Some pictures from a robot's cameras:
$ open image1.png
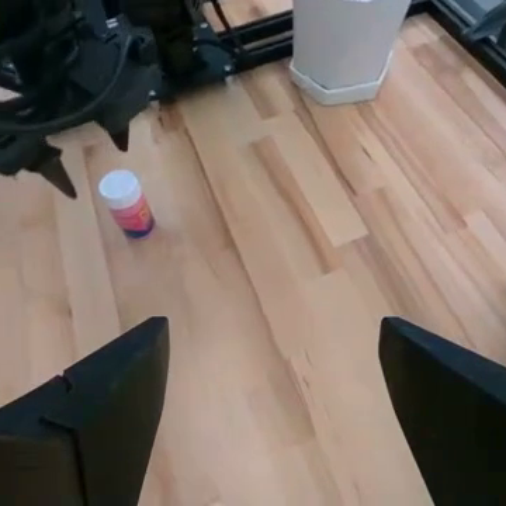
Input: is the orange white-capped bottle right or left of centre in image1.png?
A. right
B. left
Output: B. left
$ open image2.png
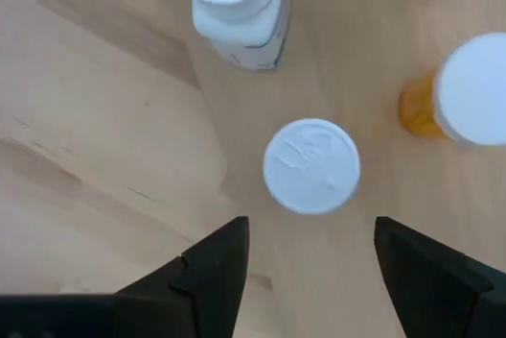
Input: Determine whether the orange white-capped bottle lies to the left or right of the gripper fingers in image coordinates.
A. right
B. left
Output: A. right
